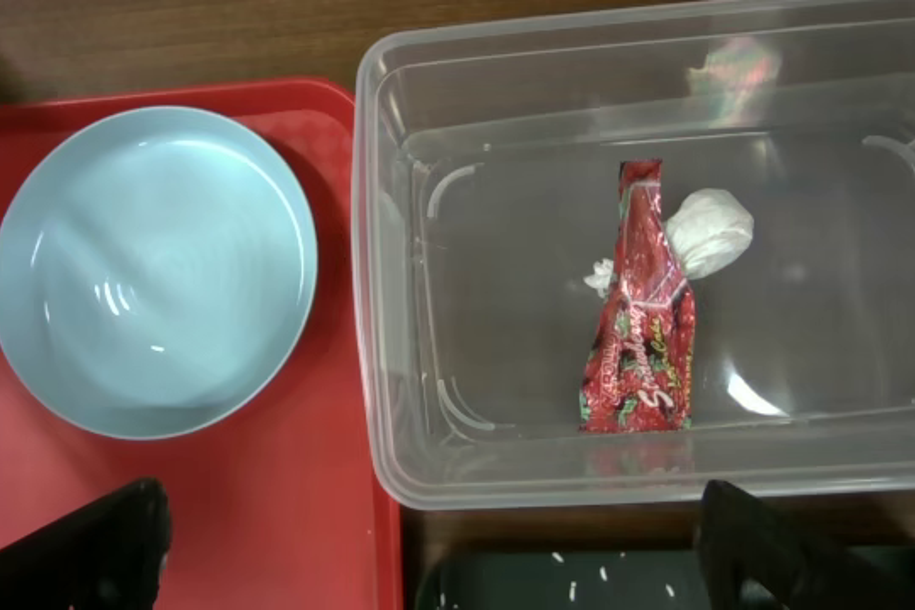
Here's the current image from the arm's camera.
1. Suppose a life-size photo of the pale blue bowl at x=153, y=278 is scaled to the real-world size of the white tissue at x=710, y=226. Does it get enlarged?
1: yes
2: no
2: no
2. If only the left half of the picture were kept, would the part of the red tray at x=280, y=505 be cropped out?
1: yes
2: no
2: no
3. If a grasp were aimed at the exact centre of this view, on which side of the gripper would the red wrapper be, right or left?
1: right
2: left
1: right
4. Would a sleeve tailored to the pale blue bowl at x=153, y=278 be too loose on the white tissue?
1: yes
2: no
1: yes
